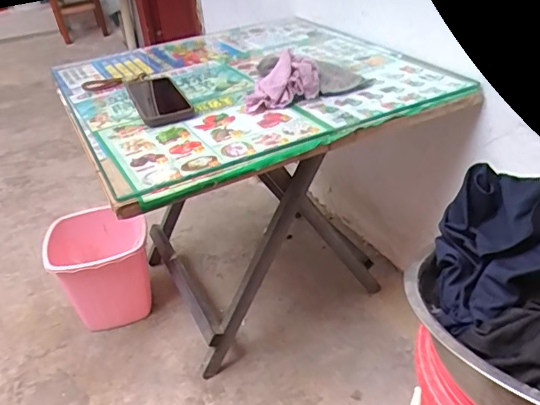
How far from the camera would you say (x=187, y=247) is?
4.168 ft

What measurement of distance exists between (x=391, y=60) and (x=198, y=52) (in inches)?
15.40

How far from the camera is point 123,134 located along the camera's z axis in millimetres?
714

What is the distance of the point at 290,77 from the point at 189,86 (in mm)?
195

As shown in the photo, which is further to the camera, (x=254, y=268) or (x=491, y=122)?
(x=254, y=268)

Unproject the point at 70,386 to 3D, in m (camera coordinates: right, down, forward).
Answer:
(-0.390, 0.359, 0.941)

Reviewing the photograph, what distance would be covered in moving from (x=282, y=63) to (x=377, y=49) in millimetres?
261

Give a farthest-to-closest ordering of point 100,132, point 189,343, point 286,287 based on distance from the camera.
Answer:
point 286,287
point 189,343
point 100,132

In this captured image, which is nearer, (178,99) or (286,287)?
(178,99)

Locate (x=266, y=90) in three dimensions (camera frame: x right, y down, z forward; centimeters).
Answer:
(-0.5, -17.0, 73.6)

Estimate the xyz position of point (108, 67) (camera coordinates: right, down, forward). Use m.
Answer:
(-0.323, -0.270, 0.964)

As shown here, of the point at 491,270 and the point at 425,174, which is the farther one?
the point at 425,174

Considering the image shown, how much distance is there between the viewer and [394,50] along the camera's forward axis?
2.980 ft

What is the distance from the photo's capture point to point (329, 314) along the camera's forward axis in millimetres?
1058

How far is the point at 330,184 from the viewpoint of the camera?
1.312m

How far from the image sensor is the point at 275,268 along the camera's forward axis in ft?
3.769

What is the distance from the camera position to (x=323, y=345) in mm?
984

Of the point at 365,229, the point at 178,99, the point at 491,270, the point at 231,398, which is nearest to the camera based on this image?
the point at 491,270

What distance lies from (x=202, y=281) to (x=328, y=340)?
0.347 m

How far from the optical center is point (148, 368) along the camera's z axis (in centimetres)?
96.6

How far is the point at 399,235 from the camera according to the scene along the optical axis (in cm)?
111.5

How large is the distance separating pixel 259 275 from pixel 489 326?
0.484m

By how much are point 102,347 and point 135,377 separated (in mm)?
120
